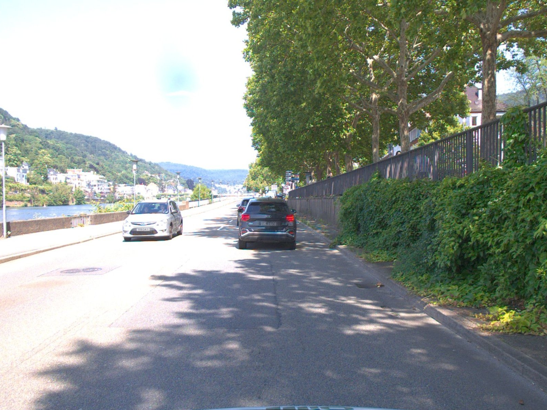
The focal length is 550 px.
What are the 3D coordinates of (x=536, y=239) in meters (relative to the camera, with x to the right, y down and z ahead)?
(3.22, 0.40, 6.71)

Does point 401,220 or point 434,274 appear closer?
point 434,274

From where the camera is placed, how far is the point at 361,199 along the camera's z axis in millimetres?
16908

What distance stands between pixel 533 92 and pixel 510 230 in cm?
6682

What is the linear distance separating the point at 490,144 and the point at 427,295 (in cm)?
276

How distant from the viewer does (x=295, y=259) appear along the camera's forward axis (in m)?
14.3

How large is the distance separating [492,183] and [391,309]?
227 cm

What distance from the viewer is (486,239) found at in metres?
7.39

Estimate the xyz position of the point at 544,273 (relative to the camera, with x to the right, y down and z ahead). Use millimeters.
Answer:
(2884, 699, 5841)

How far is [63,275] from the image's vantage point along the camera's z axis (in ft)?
37.8

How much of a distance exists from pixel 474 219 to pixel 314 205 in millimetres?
30531

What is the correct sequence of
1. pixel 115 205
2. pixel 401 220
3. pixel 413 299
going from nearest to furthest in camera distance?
pixel 413 299 < pixel 401 220 < pixel 115 205

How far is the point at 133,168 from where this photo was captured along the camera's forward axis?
136ft

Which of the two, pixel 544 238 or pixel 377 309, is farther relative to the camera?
pixel 377 309

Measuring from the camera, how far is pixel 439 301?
7680mm

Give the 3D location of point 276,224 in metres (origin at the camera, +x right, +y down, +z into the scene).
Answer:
(0.10, 0.56, 16.12)

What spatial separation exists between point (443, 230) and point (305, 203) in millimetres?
38599

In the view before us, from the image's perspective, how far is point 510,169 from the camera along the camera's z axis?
304 inches

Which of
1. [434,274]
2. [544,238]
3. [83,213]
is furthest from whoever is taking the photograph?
[83,213]

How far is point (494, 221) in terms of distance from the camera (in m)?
7.30

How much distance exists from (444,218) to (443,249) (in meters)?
0.50

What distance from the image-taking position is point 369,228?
53.7ft

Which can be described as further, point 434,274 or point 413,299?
point 434,274
